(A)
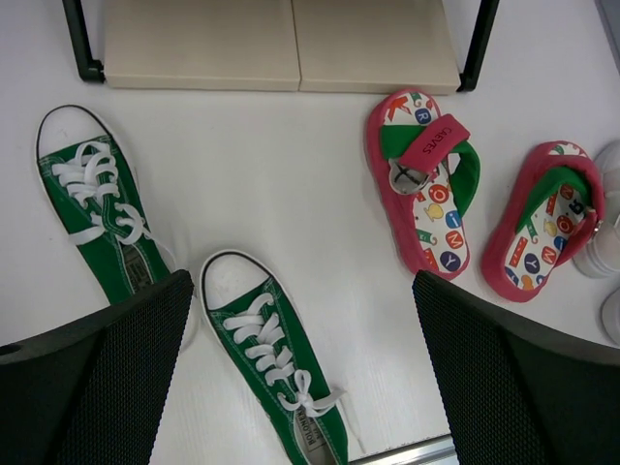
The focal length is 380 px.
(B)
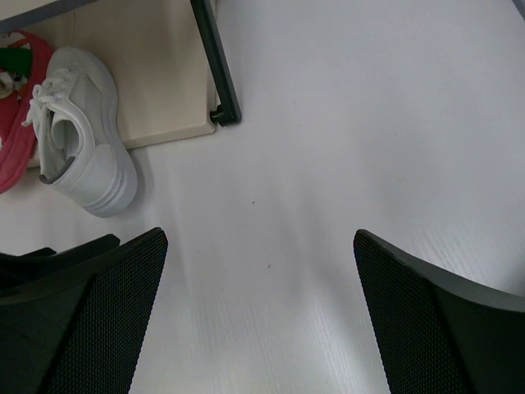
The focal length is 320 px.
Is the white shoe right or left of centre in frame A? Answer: right
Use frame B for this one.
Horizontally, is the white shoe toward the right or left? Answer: left
